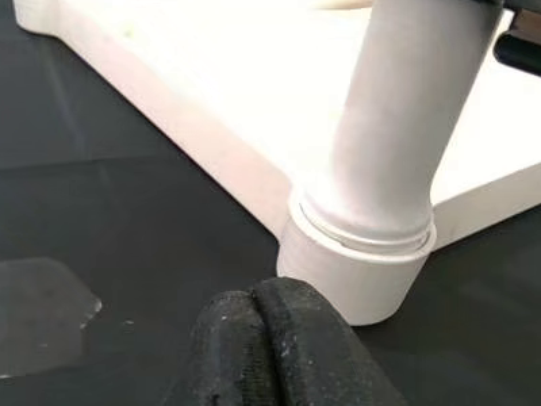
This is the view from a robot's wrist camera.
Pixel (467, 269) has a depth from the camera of 257 millimetres.
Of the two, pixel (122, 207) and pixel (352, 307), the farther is pixel (122, 207).
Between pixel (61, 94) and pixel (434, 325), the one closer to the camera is pixel (434, 325).
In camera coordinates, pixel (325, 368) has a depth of 66 millimetres.
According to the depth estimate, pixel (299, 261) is 201 millimetres from the camera.
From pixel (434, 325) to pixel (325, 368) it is 169 millimetres.
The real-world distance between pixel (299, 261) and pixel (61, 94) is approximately 207 millimetres.
